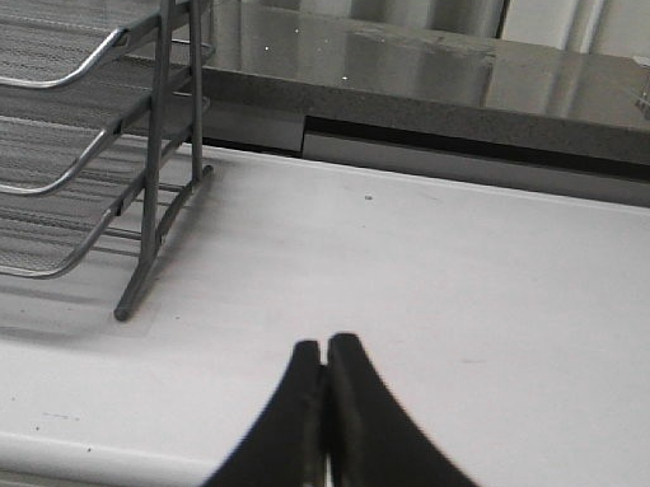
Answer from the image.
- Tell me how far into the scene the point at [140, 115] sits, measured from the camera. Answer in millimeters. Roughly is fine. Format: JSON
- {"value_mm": 425}
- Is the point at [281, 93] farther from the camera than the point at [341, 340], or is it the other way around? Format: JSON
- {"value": "point at [281, 93]"}
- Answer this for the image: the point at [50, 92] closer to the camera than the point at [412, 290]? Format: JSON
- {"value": true}
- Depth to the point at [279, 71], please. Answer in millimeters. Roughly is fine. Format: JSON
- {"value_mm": 728}
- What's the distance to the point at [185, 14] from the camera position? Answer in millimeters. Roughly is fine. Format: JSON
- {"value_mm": 493}
